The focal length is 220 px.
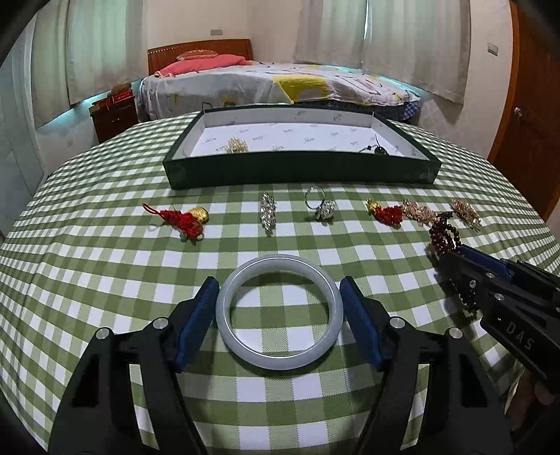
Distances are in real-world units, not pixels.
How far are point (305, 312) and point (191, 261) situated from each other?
0.085 m

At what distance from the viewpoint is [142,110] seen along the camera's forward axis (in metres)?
1.681

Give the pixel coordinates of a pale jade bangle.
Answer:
(279, 354)

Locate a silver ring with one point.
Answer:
(317, 203)

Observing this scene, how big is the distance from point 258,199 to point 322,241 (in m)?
0.072

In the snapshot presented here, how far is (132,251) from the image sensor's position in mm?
146

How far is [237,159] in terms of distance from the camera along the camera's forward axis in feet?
0.622

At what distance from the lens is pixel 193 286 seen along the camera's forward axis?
0.129 m

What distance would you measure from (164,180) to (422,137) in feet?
1.729

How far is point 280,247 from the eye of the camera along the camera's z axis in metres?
0.156

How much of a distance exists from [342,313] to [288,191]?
0.130 metres

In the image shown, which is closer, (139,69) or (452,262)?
(452,262)

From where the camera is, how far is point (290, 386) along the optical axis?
0.088 metres

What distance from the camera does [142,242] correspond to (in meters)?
0.153

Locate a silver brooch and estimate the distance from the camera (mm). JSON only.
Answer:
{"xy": [268, 210], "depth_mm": 177}

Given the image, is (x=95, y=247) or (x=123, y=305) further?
(x=95, y=247)

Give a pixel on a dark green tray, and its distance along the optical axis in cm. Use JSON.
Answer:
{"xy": [301, 172], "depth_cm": 20.8}

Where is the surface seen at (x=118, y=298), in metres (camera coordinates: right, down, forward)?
(-0.115, 0.051, 0.115)

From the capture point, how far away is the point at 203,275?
136 mm

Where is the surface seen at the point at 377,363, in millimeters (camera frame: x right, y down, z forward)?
(35, 49, 60)

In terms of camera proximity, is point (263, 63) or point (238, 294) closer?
point (238, 294)
